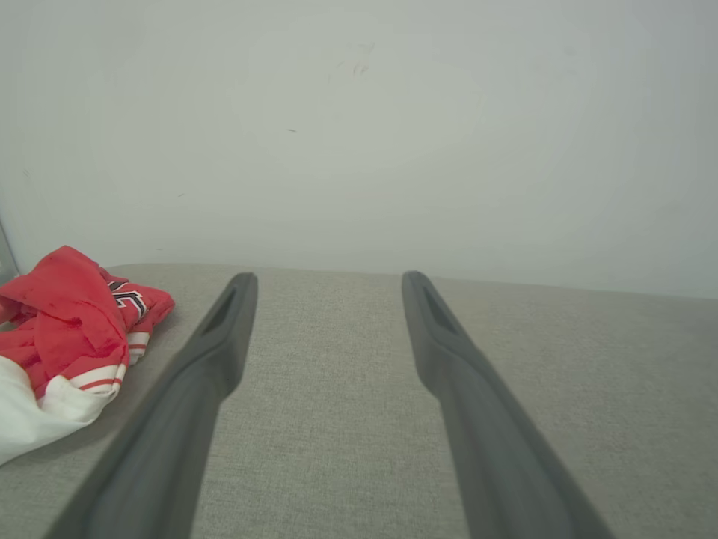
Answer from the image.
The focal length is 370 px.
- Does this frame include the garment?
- yes
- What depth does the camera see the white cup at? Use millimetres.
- I don't see a white cup.
